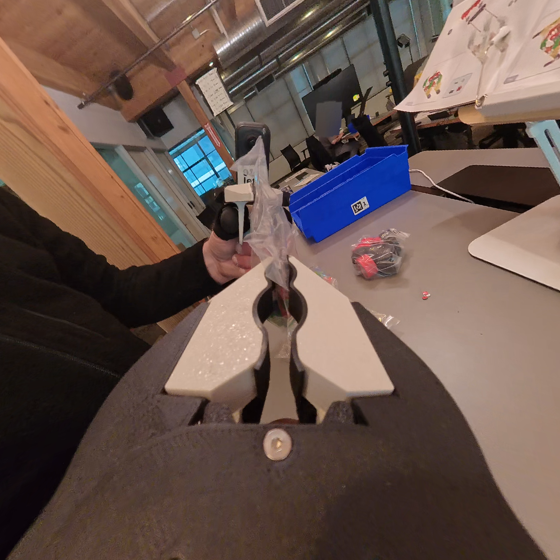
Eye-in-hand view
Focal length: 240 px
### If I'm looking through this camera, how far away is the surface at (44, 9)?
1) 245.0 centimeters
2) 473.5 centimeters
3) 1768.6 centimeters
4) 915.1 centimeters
1) 245.0 centimeters

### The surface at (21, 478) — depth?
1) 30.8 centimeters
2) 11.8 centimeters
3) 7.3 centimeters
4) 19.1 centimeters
4) 19.1 centimeters

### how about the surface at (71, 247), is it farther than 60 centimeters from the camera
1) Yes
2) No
2) No

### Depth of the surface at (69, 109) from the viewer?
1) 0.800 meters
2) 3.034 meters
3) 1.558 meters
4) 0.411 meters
2) 3.034 meters

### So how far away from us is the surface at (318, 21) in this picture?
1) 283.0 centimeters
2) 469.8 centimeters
2) 469.8 centimeters

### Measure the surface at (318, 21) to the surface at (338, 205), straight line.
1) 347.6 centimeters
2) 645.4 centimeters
2) 645.4 centimeters

